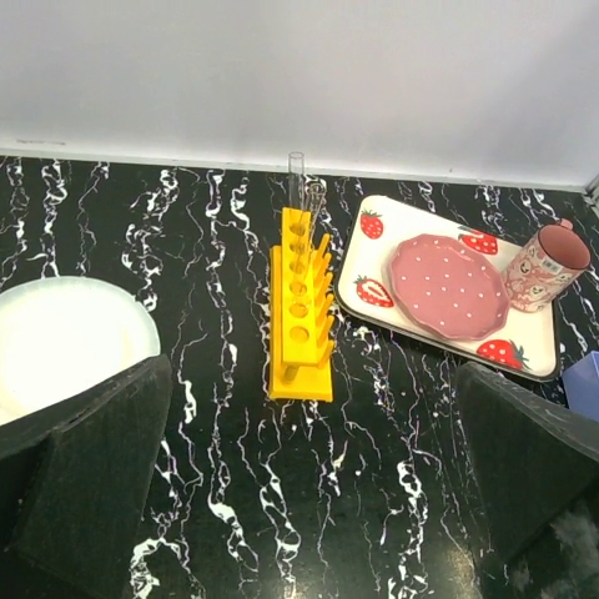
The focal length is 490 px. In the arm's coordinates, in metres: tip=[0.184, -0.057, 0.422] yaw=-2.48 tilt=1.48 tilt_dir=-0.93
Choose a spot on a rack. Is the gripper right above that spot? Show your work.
Rack: at (300, 312)
Spot straight below the gripper: (221, 554)
Error right in the picture ≈ 0.055 m
Error up in the picture ≈ 0.246 m
Picture right, in the arm's axes = (cos(yaw), sin(yaw)) = (cos(-2.48), sin(-2.48)) = (-0.789, -0.614)
Picture up, in the arm's axes = (-sin(yaw), cos(yaw)) = (0.614, -0.789)
Move = error right × picture right + error up × picture up = 0.055 × (-0.789, -0.614) + 0.246 × (0.614, -0.789) = (0.108, -0.228) m
Target = tip + move = (0.184, -0.057) + (0.108, -0.228) = (0.292, -0.285) m
Length of the move = √(0.108² + (-0.228)²) = 0.252 m
Lined up (within 0.02 m)? 0.252 ≥ 0.02, so no
